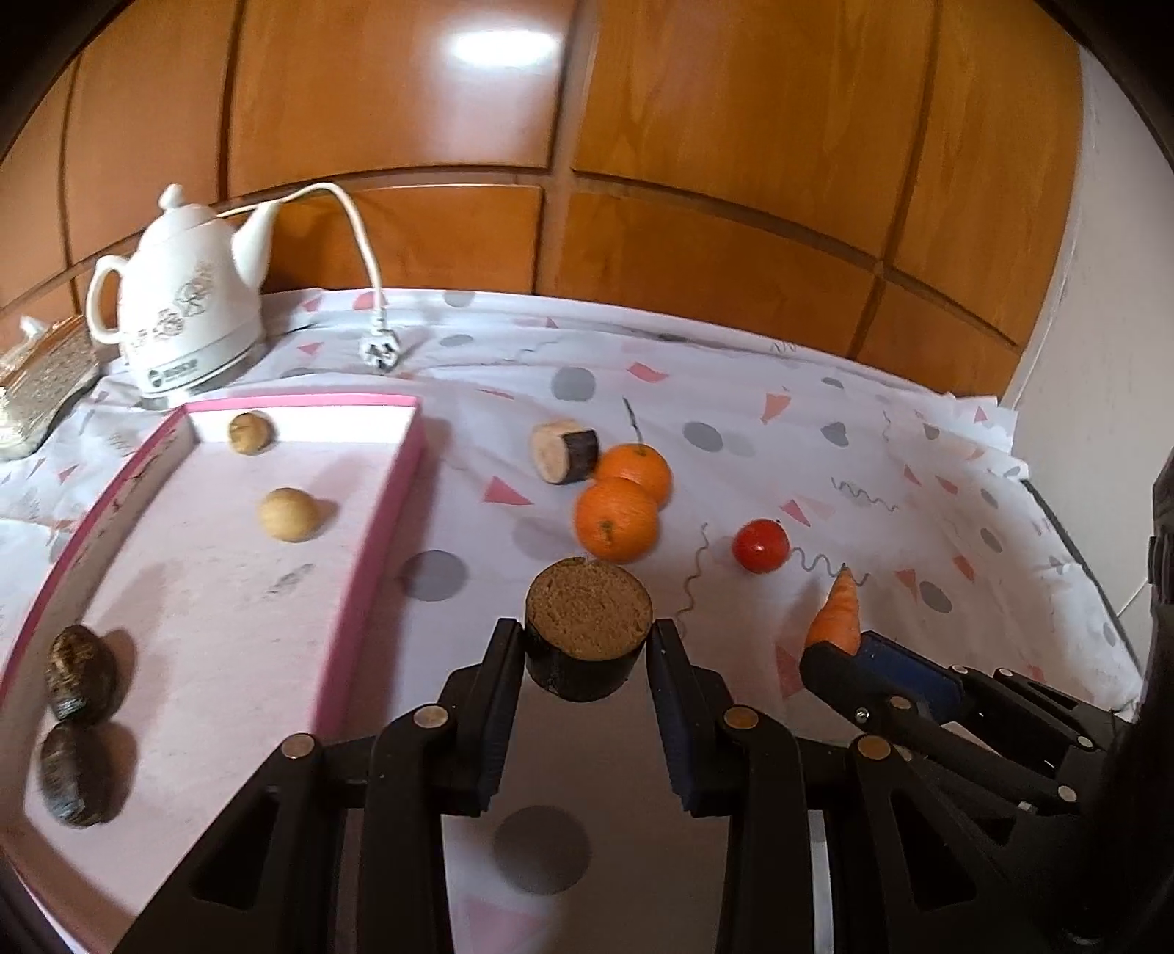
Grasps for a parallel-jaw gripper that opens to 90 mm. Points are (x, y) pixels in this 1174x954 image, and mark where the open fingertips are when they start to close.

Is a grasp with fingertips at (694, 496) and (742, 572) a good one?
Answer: No

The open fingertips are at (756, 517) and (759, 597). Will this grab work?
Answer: Yes

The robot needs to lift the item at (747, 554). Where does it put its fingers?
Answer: [[722, 535], [793, 559]]

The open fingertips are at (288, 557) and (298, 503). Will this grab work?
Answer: Yes

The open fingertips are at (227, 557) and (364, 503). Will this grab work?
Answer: Yes

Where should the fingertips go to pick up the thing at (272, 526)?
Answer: [[248, 575], [338, 487]]

